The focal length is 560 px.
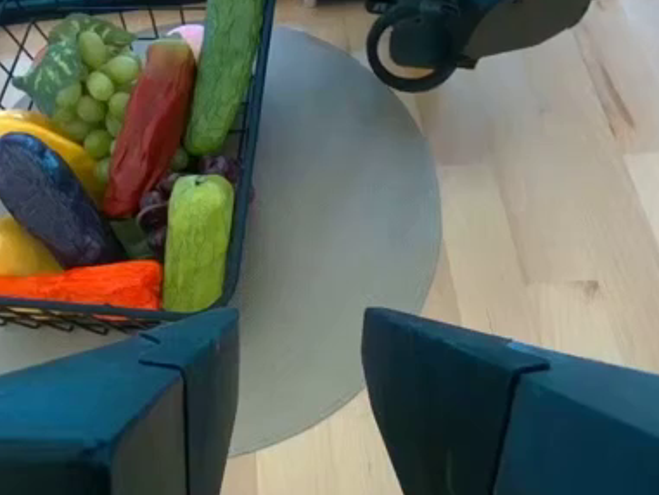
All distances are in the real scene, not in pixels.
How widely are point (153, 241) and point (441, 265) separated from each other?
202 millimetres

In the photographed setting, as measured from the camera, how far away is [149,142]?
1.123 feet

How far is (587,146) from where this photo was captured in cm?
45.9

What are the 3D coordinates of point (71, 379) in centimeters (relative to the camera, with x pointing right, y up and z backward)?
(-2.7, -1.4, -5.6)

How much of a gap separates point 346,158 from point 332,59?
0.105 meters

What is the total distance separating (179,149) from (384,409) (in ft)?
1.034

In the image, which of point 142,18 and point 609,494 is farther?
point 142,18

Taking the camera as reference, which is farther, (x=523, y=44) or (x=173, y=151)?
(x=173, y=151)

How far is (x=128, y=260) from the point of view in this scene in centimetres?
33.7

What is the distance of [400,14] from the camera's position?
353 millimetres

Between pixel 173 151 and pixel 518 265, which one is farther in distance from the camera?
pixel 518 265

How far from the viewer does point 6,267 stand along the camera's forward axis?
0.313 metres

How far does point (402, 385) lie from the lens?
95mm

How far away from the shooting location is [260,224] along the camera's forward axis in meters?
0.423

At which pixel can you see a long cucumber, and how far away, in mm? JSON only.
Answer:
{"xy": [229, 25], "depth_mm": 363}

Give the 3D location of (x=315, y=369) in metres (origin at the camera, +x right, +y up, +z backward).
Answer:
(-0.011, -0.081, -0.376)

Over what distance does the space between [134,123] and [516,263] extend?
0.910ft

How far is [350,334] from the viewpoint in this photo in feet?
1.269
